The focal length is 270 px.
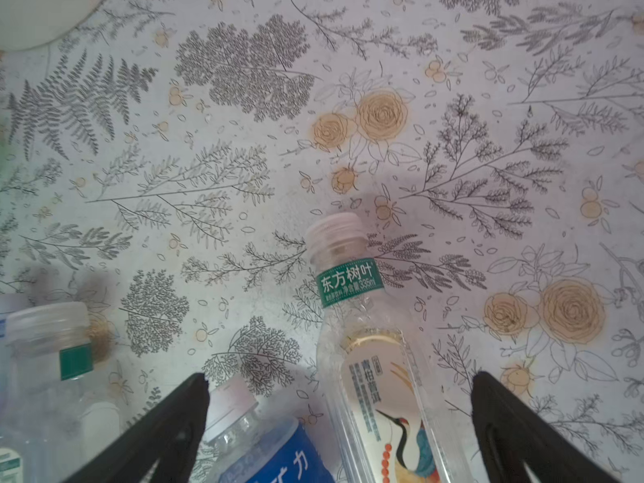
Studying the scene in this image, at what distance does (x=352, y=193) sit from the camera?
204 mm

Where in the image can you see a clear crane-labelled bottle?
(376, 376)

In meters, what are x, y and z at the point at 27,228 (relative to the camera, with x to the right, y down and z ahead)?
(-0.260, -0.011, 0.259)

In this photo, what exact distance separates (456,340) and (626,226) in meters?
0.133

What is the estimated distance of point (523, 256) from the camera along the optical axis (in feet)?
0.578

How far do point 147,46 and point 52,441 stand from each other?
293 mm

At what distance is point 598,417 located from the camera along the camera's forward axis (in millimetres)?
159

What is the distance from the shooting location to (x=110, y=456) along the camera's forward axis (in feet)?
0.216

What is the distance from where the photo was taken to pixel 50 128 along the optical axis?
0.267 metres

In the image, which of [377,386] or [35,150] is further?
[35,150]

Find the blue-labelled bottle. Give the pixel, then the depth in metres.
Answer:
(267, 452), 0.152 metres

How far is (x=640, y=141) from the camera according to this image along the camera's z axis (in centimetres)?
16.8

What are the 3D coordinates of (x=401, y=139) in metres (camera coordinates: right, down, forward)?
(0.061, -0.073, 0.201)

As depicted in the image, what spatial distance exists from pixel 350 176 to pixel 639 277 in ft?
0.659

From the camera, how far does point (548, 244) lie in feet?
0.570

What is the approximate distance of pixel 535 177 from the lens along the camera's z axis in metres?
0.179

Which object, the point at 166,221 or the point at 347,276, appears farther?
the point at 166,221

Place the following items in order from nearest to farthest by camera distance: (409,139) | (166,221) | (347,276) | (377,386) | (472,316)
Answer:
(377,386), (347,276), (472,316), (409,139), (166,221)

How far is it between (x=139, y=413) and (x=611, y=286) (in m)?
0.344
